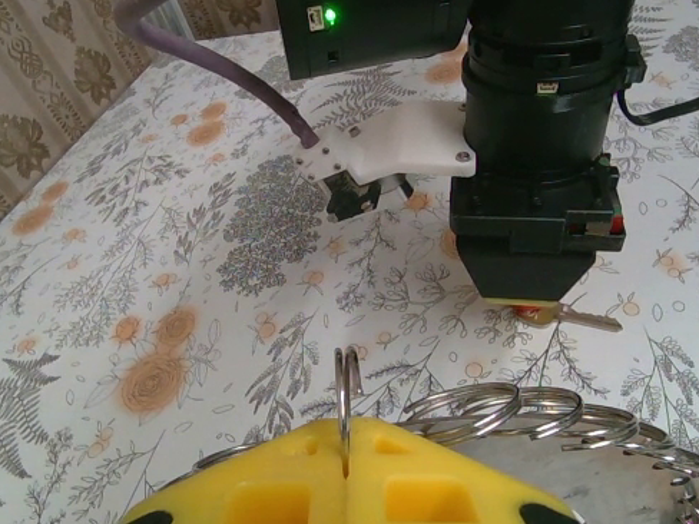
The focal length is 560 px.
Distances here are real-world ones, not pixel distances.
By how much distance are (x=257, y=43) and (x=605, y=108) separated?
0.543 metres

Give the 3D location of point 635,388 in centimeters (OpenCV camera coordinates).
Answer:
(13.6, 6.0, 27.1)

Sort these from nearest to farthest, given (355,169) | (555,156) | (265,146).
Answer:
(555,156) < (355,169) < (265,146)

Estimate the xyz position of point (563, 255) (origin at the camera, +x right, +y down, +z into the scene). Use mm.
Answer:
(95, -3, 249)

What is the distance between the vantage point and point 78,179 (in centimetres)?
54.6

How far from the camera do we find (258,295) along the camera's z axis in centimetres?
37.4

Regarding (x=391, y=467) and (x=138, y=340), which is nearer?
(x=391, y=467)

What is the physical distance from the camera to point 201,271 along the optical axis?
1.331 ft

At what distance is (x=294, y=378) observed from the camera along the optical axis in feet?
1.055

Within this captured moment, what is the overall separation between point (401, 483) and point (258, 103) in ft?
1.743

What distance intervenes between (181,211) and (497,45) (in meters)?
0.335

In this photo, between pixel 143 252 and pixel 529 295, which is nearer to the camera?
pixel 529 295

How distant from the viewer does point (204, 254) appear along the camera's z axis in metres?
0.418

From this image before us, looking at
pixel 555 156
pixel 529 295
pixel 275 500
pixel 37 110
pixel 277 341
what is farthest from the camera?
pixel 37 110

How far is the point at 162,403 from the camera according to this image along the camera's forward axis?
33.3 cm

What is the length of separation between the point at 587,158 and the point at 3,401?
14.93 inches

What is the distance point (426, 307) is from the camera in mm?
334

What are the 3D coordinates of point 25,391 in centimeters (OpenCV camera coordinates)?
(-21.6, 8.6, 36.6)

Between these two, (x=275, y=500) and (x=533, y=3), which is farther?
(x=533, y=3)

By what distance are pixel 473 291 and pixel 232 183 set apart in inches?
9.32

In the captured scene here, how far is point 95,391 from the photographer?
0.351 m

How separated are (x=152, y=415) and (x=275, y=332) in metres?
0.087

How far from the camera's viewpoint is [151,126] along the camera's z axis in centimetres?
58.3
